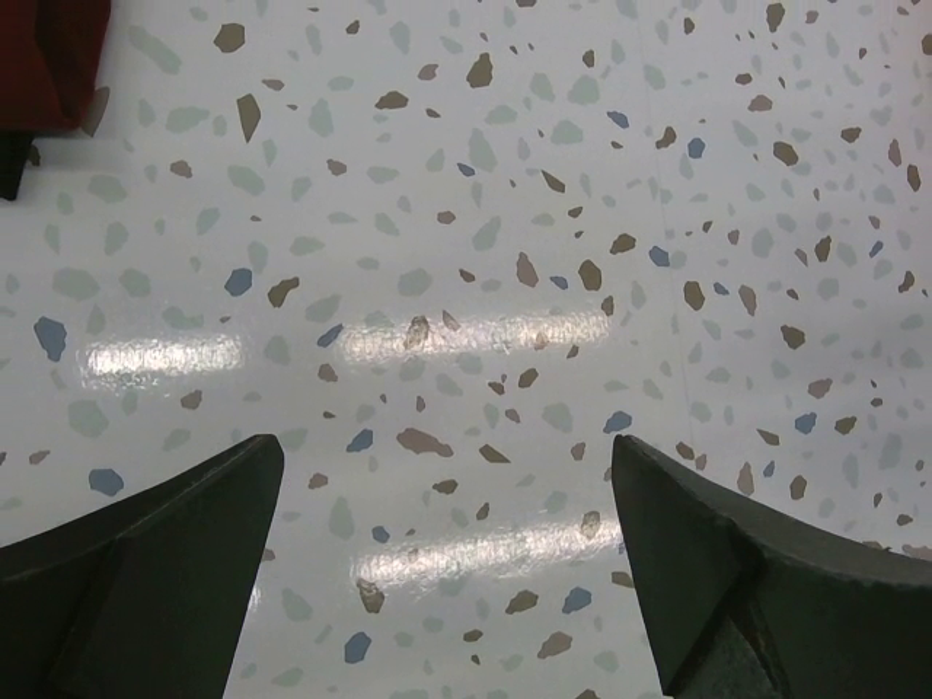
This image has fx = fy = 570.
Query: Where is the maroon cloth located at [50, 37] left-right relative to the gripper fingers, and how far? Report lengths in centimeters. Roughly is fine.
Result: Left 17 cm.
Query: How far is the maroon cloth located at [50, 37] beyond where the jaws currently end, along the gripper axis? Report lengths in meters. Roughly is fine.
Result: About 0.18 m.
